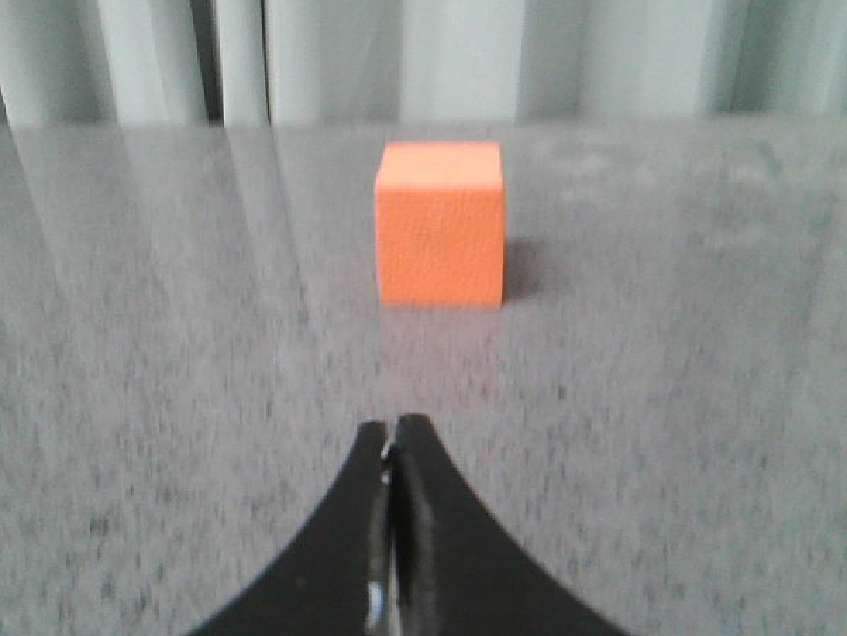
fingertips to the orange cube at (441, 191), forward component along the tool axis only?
Looks like 8.0 inches.
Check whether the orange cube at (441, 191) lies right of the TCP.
yes
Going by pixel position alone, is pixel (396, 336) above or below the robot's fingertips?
In the photo, pixel (396, 336) is above the robot's fingertips.
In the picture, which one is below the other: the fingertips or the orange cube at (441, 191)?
In the picture, the fingertips are below the orange cube at (441, 191).
